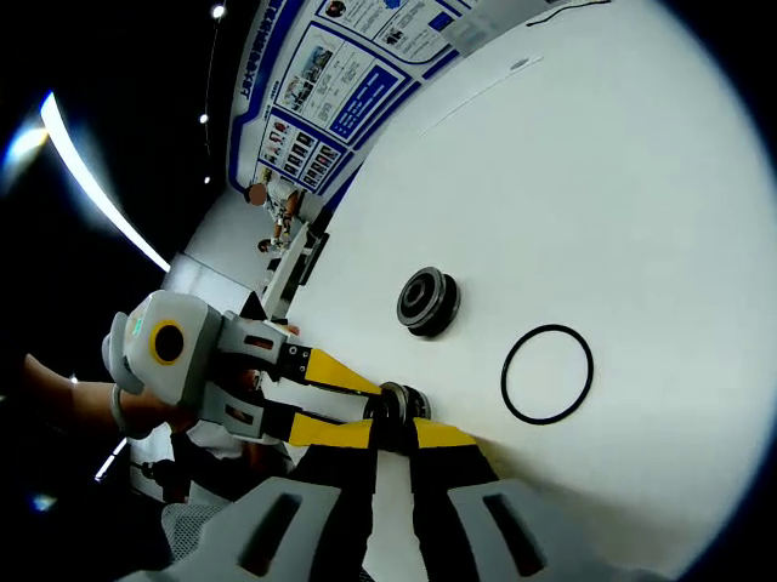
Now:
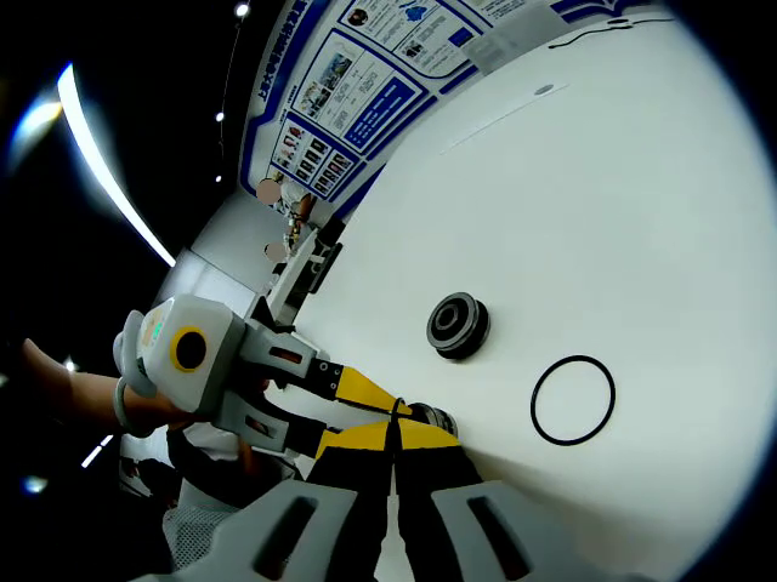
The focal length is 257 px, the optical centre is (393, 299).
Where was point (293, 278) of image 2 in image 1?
[286, 272]
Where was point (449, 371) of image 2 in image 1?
[419, 349]
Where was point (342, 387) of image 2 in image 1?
[311, 369]
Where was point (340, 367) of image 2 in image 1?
[308, 350]
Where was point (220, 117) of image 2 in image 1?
[204, 118]
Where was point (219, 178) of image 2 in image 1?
[207, 180]
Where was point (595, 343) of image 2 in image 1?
[569, 311]
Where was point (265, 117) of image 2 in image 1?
[249, 114]
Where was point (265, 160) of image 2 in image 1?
[252, 158]
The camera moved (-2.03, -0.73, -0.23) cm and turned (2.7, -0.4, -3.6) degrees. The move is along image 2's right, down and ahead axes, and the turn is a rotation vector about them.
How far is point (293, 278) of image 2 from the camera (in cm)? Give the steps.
Same point in image 1: (286, 272)
Lens distortion: small
Corrected for the turn = (286, 272) rotated by (-2.7, 0.4, 3.6) degrees = (290, 278)
Parallax in x = 290 - 293 = -3 px, too small to triangulate
Depth by eye ≈ 194.2 cm
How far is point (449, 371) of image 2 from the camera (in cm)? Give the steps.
Same point in image 1: (419, 349)
Lens distortion: small
Corrected for the turn = (419, 349) rotated by (-2.7, 0.4, 3.6) degrees = (417, 363)
Parallax in x = 417 - 449 = -32 px
Pixels from centre = 417 - 393 = 24 px
Depth = (focal length × move right - pixels from centre × move ahead) / parallax = (257 × (-2.03) - 24 × (-0.23)) / (-32) = (-521.71 - (-5.52)) / (-32) = -516.19 / (-32) = 16.1 cm
